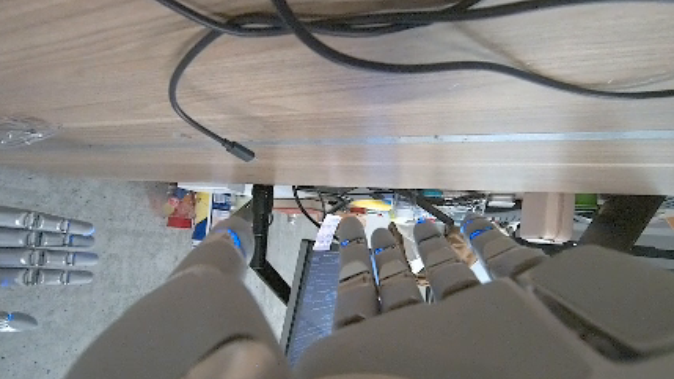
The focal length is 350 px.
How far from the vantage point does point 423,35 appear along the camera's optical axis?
0.175 metres

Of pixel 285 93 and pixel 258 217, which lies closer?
pixel 285 93

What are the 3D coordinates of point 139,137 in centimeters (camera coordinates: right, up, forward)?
(-23.1, 5.4, 41.1)

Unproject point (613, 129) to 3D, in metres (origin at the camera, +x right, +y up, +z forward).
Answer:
(0.209, 0.041, 0.267)

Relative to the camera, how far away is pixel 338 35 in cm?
17.0

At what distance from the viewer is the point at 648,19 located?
151 millimetres

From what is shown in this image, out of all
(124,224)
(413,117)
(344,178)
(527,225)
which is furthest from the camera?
(124,224)

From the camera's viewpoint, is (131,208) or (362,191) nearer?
(362,191)

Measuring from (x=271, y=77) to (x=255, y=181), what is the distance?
0.451 m

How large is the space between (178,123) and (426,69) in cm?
25.9

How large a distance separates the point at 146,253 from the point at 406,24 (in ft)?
3.902

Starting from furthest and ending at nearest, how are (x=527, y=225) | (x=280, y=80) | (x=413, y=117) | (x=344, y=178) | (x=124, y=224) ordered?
(x=124, y=224)
(x=527, y=225)
(x=344, y=178)
(x=413, y=117)
(x=280, y=80)

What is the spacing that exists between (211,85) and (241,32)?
9.1 centimetres

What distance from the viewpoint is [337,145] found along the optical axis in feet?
1.221

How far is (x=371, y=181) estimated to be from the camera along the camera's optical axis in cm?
55.9

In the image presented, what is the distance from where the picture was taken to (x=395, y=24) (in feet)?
0.536

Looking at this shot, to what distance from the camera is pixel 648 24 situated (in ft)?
0.506

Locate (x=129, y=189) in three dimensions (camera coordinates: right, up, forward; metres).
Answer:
(-0.635, -0.003, 1.067)

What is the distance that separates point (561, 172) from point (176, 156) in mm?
492

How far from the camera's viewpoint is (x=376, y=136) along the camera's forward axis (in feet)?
1.086

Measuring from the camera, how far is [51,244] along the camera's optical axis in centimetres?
33.0

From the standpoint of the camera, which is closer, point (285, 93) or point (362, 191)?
point (285, 93)

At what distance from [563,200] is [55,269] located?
717 millimetres
